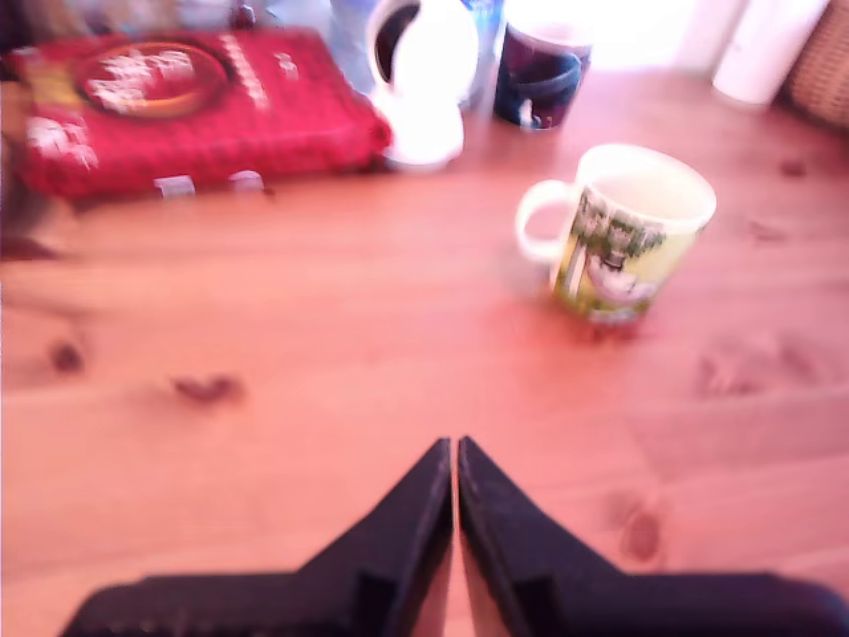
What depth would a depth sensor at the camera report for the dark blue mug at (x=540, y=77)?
~20.1in

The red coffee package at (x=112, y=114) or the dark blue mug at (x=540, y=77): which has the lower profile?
the red coffee package

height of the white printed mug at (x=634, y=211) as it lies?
~3.2in

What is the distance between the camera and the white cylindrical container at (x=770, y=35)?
~25.0in

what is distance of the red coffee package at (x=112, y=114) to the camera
~15.6in

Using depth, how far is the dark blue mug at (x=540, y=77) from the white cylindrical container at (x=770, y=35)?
~12.2in

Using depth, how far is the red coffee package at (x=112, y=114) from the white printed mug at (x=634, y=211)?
~13.8in

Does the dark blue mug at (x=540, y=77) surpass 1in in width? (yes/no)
yes

